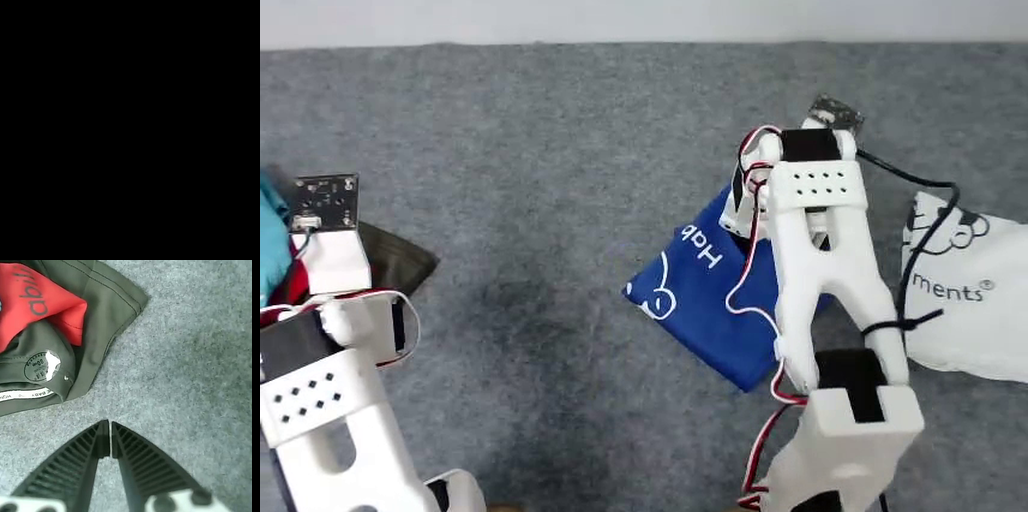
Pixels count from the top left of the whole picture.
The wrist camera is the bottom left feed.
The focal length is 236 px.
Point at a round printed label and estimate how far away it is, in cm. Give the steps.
Position in the image: (40, 367)
Endpoints: (29, 358), (53, 375)
Span in the image = sqrt((53 - 29)^2 + (375 - 358)^2) = 29 px
True span ≈ 2.3 cm
Distance = focal length * true span / span in the image = 236 * 2.3 / 29 = 18.7 cm
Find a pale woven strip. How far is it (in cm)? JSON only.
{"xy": [3, 399], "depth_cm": 20.5}
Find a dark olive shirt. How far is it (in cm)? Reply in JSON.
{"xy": [93, 323], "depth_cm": 22.0}
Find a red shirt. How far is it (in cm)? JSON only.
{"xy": [24, 318], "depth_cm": 17.1}
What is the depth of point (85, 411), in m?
0.232
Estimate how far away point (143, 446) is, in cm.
10.6
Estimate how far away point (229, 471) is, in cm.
22.0
